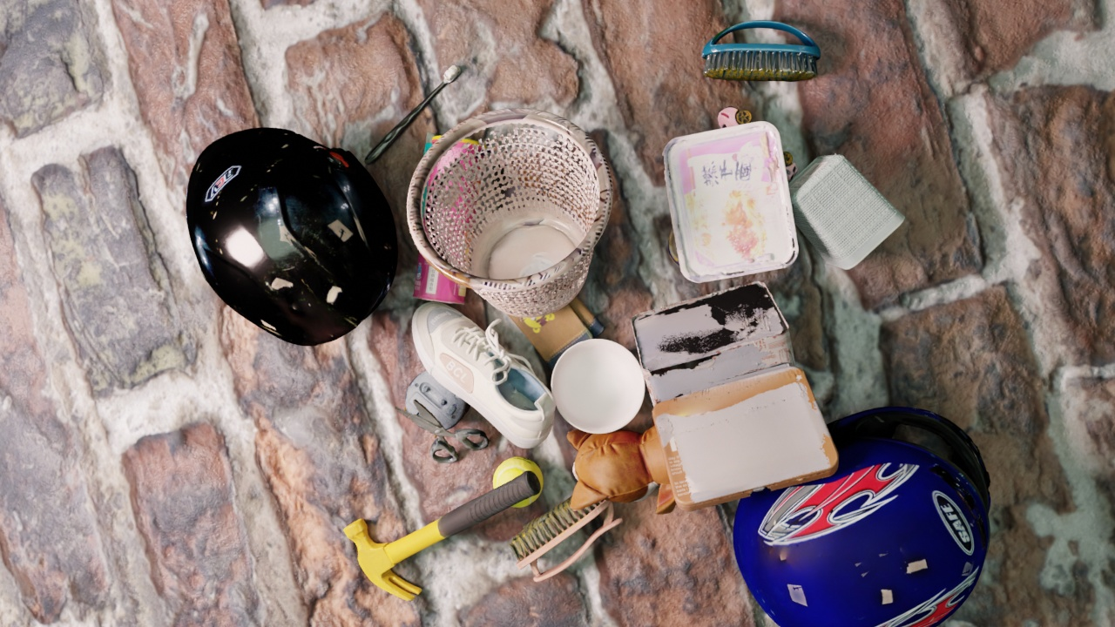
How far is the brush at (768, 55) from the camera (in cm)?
99.0
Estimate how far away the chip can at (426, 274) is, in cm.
104.2
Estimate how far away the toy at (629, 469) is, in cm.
100.3
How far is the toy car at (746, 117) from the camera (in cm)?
99.5
